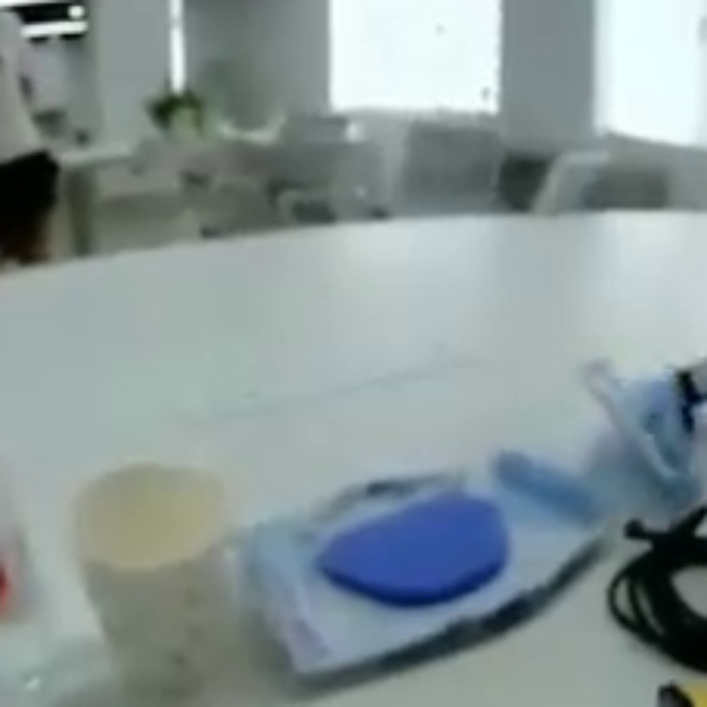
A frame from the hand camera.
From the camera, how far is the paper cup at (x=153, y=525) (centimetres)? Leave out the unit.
25.6
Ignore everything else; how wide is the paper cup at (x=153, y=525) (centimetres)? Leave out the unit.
5.4
